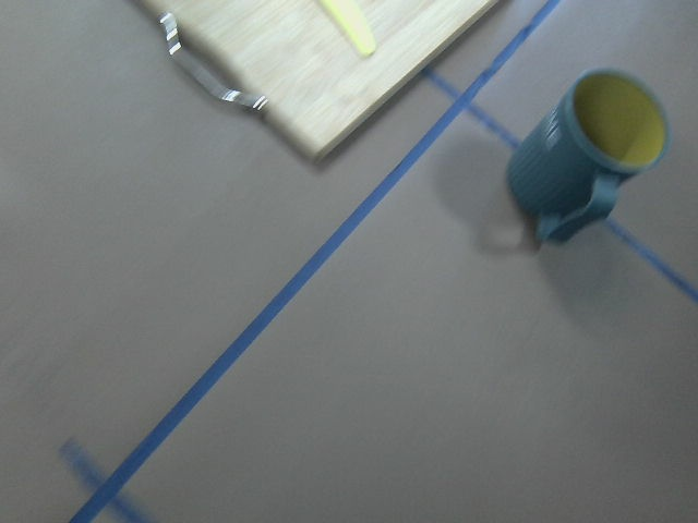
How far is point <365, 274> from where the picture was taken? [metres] Approx. 0.386 metres
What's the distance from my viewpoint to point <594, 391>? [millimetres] Approx. 391 millimetres
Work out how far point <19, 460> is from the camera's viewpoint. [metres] Approx. 0.299 metres
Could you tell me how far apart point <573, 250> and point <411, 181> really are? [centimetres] Approx. 15.0 centimetres
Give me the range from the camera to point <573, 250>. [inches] Approx. 17.0 inches
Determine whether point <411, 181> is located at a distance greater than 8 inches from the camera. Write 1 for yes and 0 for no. 1
